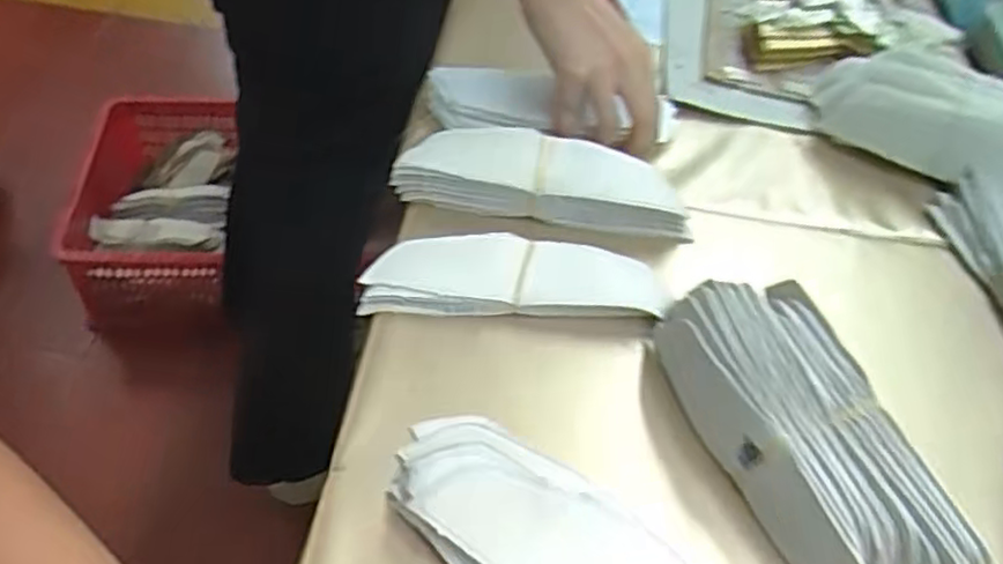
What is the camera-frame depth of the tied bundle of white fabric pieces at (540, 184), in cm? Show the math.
Opposite edges: (392, 168), (685, 212)
Actual size across the line of sight ≈ 21.7 cm
Size in pixels = √((685 - 392)² + (212 - 168)²) = 296 px
Focal length ≈ 770 px
Distance from the camera = focal length × actual size / size in pixels = 770 × 21.7 / 296 = 56.4 cm
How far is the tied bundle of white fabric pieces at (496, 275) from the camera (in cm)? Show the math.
Opposite edges: (359, 281), (661, 283)
Actual size across the line of sight ≈ 20.2 cm
Size in pixels = √((661 - 359)² + (283 - 281)²) = 302 px
Distance from the camera = focal length × actual size / size in pixels = 770 × 20.2 / 302 = 51.5 cm
